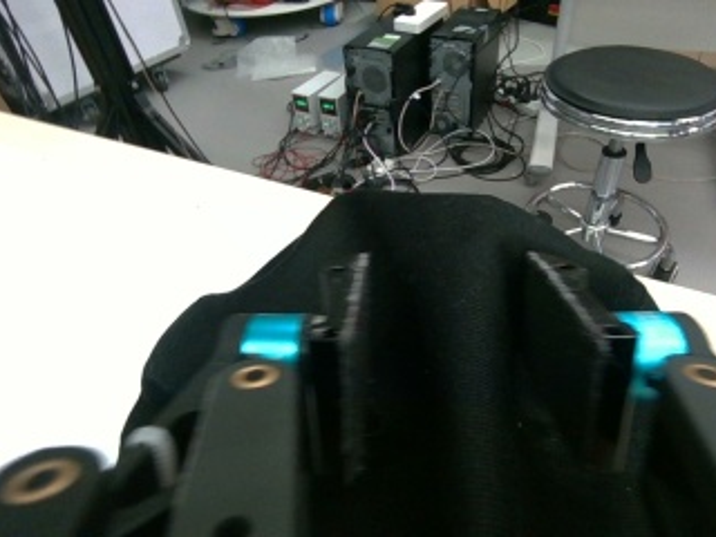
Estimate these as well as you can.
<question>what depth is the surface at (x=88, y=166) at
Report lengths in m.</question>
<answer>Approx. 0.46 metres</answer>
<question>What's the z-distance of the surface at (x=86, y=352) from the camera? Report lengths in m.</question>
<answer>Approx. 0.29 metres</answer>
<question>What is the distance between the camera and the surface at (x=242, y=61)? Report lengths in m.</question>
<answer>Approx. 2.39 metres</answer>
